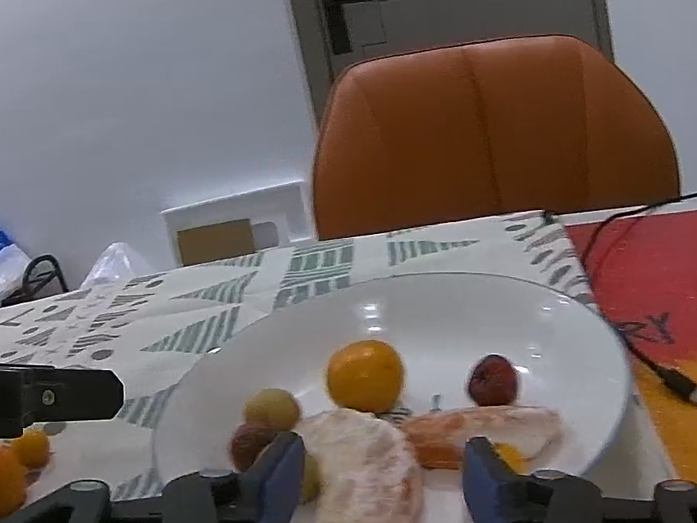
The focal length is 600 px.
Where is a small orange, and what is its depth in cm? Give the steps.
Position in the image: (365, 374)
Edges: (326, 370), (402, 380)
Size in the image = √((402 − 326)² + (380 − 370)²) = 77 px
Actual size ≈ 3.7 cm
Depth = focal length × actual size ÷ size in the image = 600 × 3.7 ÷ 77 = 28.8 cm
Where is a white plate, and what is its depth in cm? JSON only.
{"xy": [441, 323], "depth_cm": 32.5}
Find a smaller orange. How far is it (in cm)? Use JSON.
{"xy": [38, 446], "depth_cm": 29.7}
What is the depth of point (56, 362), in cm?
42.2
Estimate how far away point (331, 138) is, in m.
0.719
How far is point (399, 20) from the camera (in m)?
1.536
